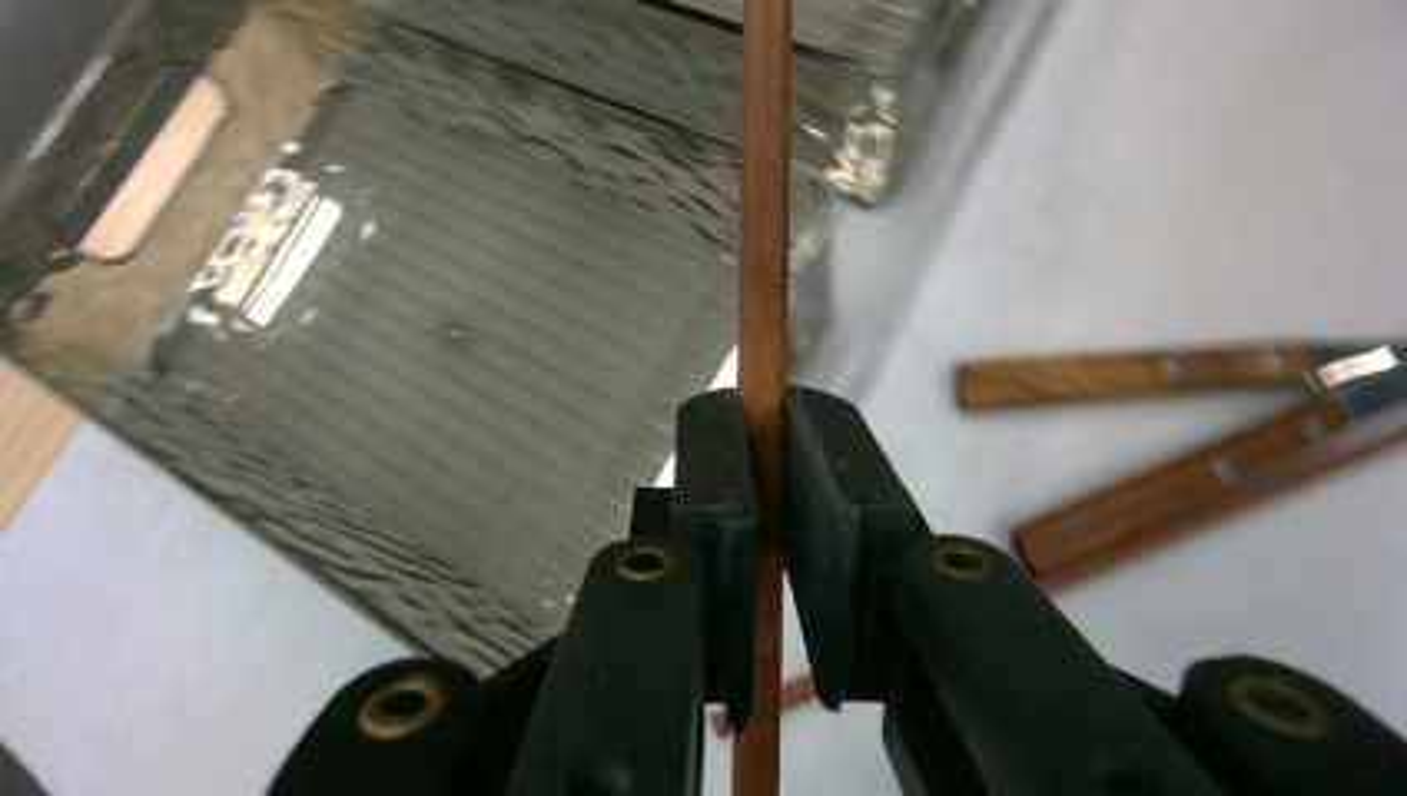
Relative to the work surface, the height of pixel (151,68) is 6 centimetres.
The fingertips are 13 centimetres off the work surface.
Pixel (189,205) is 2 centimetres above the work surface.
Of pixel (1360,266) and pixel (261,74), pixel (261,74) is higher.
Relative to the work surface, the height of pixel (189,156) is 3 centimetres.
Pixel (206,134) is 3 centimetres above the work surface.
